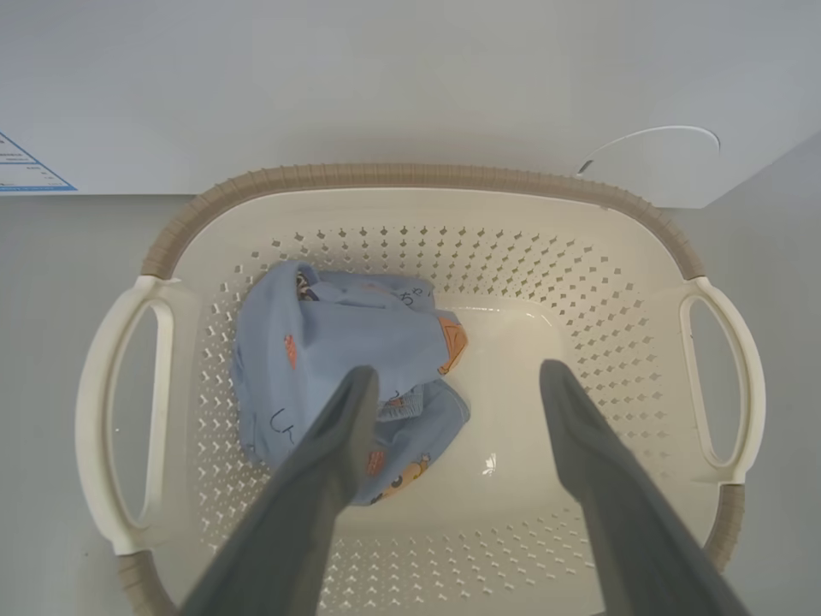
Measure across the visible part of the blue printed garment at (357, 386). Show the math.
True span ≈ 17.0 cm
Edge pixels: (230, 369), (464, 401)
Apparent span = sqrt((464 - 230)^2 + (401 - 369)^2) = 236 px
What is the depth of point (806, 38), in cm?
20.9
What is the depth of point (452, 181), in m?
0.24
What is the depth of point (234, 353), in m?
0.24
